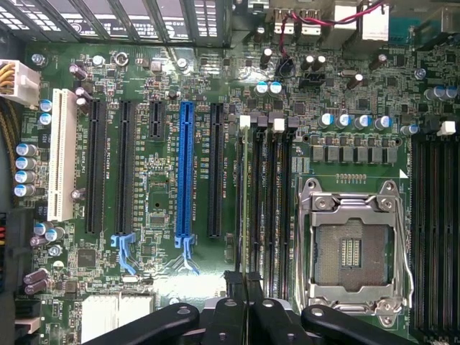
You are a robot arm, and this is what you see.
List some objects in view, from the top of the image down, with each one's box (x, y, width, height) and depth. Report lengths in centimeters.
cylindrical capacitor: [369, 54, 18, 16]; 19.0 cm
cylindrical capacitor: [311, 55, 15, 16]; 19.0 cm
cylindrical capacitor: [300, 55, 15, 15]; 18.9 cm
cylindrical capacitor: [69, 64, 19, 16]; 19.0 cm
cylindrical capacitor: [346, 73, 18, 17]; 19.2 cm
cylindrical capacitor: [254, 81, 15, 16]; 19.2 cm
white PCI slot: [47, 89, 30, 132]; 18.1 cm
black PCIe slot: [85, 100, 22, 134]; 19.0 cm
black PCIe slot: [115, 101, 21, 134]; 18.9 cm
black RAM slot: [149, 101, 17, 41]; 19.0 cm
black PCIe slot: [208, 104, 16, 134]; 19.4 cm
cylindrical capacitor: [318, 113, 16, 16]; 19.4 cm
cylindrical capacitor: [335, 114, 16, 15]; 19.3 cm
cylindrical capacitor: [354, 115, 18, 15]; 19.3 cm
cylindrical capacitor: [16, 143, 21, 14]; 18.6 cm
cylindrical capacitor: [15, 170, 21, 13]; 18.5 cm
cylindrical capacitor: [14, 184, 22, 13]; 18.5 cm
cylindrical capacitor: [34, 221, 19, 15]; 18.5 cm
cylindrical capacitor: [23, 268, 25, 17]; 18.9 cm
cylindrical capacitor: [24, 280, 23, 15]; 18.8 cm

